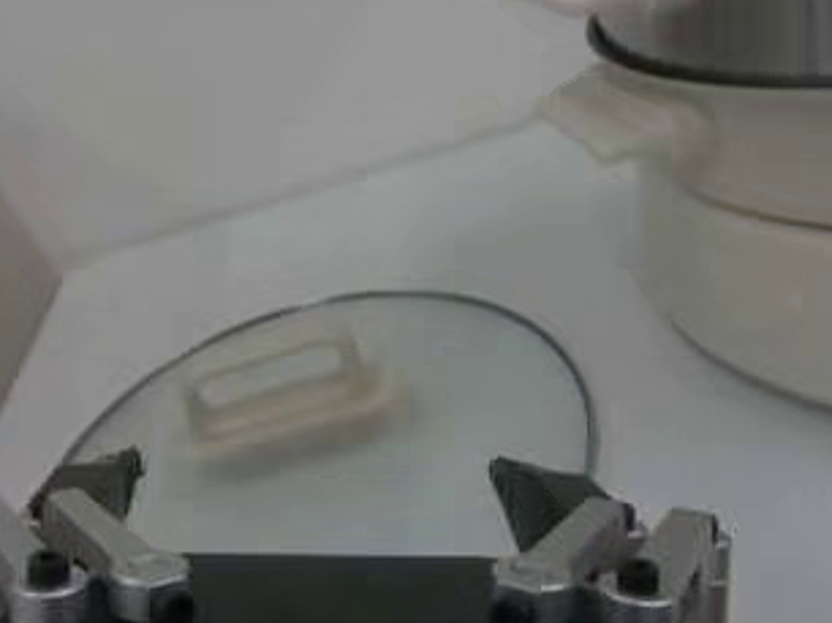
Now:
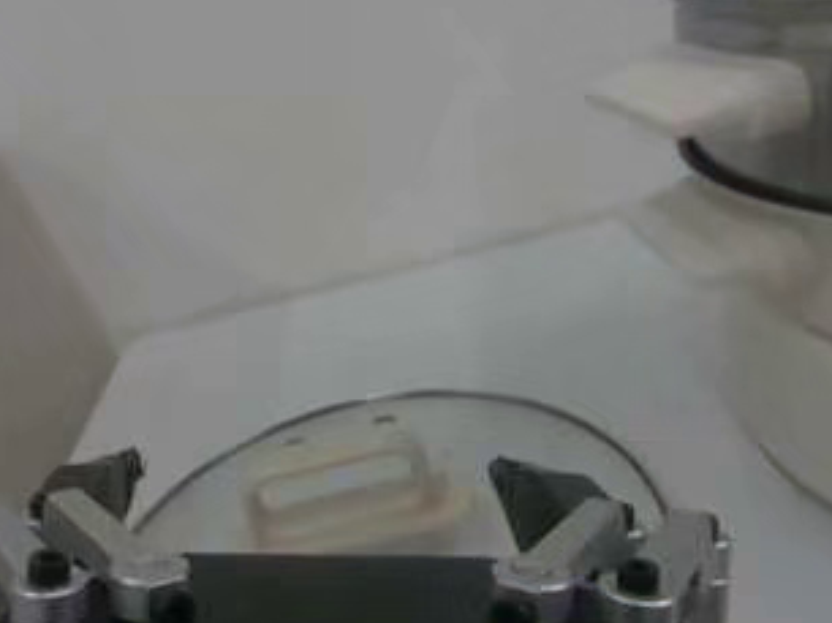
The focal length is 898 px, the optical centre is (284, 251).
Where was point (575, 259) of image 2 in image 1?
[502, 165]
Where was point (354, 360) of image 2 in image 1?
[292, 270]
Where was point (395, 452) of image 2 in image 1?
[326, 344]
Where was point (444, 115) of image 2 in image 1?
[372, 28]
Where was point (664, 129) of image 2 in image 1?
[569, 10]
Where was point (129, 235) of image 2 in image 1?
[64, 161]
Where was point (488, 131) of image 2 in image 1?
[416, 43]
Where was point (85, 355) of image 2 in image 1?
[28, 283]
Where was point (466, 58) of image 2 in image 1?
out of view
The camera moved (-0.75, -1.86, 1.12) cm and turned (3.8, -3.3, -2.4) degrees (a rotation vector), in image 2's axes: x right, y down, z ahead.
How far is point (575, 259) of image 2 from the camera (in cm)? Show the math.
In image 1: (502, 165)
Lens distortion: small
With the camera's turn undone = (502, 165) rotated by (-3.8, 3.3, 2.4) degrees = (559, 234)
Parallax in y = 234 - 259 = -25 px
Pixels from centre = 234 - 251 = -17 px
Depth = (focal length × move down - pixels from centre × move ahead) / parallax = (898 × (-1.86) - (-17) × 1.12) / (-25) = (-1670.28 - (-19.04)) / (-25) = -1651.24 / (-25) = 66.0 cm
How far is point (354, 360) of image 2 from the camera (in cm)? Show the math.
In image 1: (292, 270)
Lens distortion: small
With the camera's turn undone = (292, 270) rotated by (-3.8, 3.3, 2.4) degrees = (342, 331)
Parallax in y = 331 - 360 = -29 px
Pixels from centre = 331 - 251 = 80 px
Depth = (focal length × move down - pixels from centre × move ahead) / parallax = (898 × (-1.86) - 80 × 1.12) / (-29) = (-1670.28 - 89.6) / (-29) = -1759.88 / (-29) = 60.7 cm
